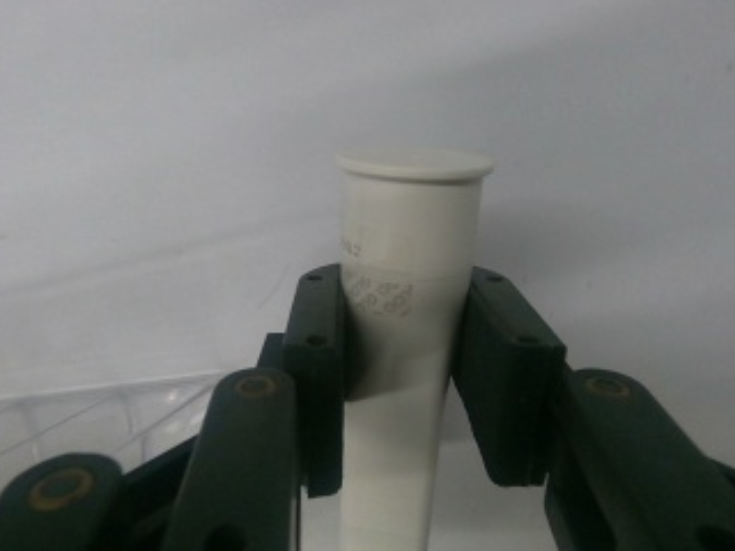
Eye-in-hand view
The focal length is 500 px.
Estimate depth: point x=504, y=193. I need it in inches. 5.1 inches
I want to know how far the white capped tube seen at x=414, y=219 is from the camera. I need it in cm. 8.1 centimetres
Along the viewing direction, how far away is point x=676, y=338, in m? 0.126 metres
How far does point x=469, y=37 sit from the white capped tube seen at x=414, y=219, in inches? 2.7 inches
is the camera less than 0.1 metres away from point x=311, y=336 Yes
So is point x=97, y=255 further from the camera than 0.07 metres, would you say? Yes
